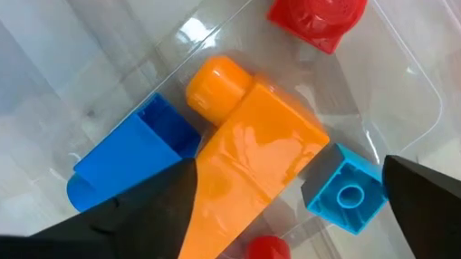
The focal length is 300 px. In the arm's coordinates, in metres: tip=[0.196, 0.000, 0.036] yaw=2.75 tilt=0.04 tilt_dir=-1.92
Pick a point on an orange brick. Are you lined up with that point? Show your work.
Orange brick: pixel (252, 166)
Where the gripper would land: (295, 159)
Offset right in the image ≈ -0.018 m
Offset up in the image ≈ -0.003 m
Image right, in the arm's axes = (cos(yaw), sin(yaw)) = (cos(2.75), sin(2.75)) = (-0.924, 0.382)
Image up, in the arm's axes = (-sin(yaw), cos(yaw)) = (-0.382, -0.924)
Move = offset right * image right + offset up * image up = -0.018 * (-0.924, 0.382) + (-0.003) * (-0.382, -0.924) = (0.018, -0.004) m
Goal = tip + move = (0.196, 0.000) + (0.018, -0.004) = (0.214, -0.004) m
Length of the move = sqrt(0.018^2 + (-0.004)^2) = 0.018 m
Lined up (within 0.02 m)? 0.018 < 0.02, so yes
